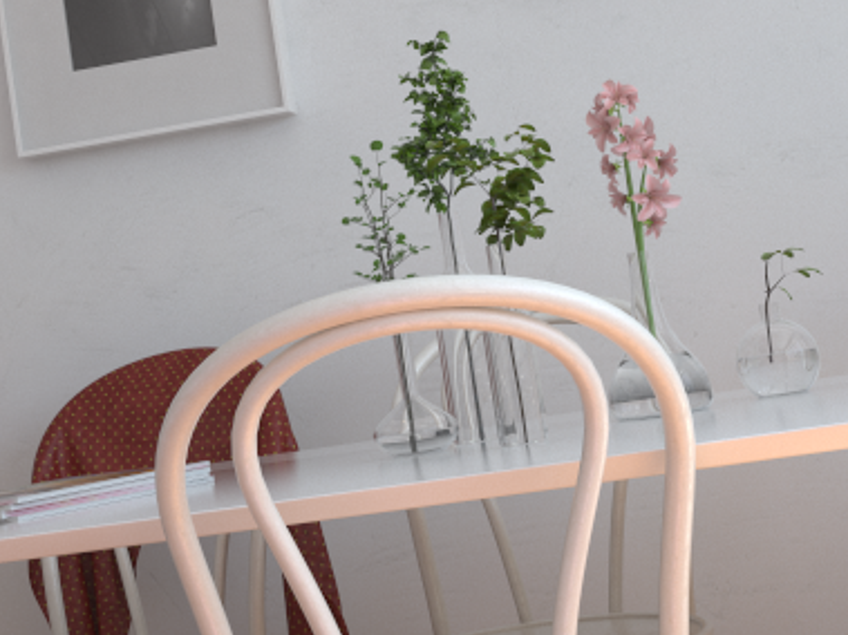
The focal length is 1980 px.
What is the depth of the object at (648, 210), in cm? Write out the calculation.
Edge pixels: (629, 84), (657, 413)
Physical size ≈ 33.7 cm
Size in pixels = √((657 - 629)² + (413 - 84)²) = 330 px
Depth = focal length × physical size / size in pixels = 1980 × 33.7 / 330 = 202.2 cm
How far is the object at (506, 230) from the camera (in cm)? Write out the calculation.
Edge pixels: (508, 134), (506, 444)
Physical size ≈ 28.6 cm
Size in pixels = √((508 - 506)² + (444 - 134)²) = 310 px
Depth = focal length × physical size / size in pixels = 1980 × 28.6 / 310 = 182.7 cm
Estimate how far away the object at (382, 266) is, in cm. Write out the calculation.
Edge pixels: (358, 154), (416, 453)
Physical size ≈ 30.0 cm
Size in pixels = √((416 - 358)² + (453 - 154)²) = 305 px
Depth = focal length × physical size / size in pixels = 1980 × 30.0 / 305 = 194.8 cm
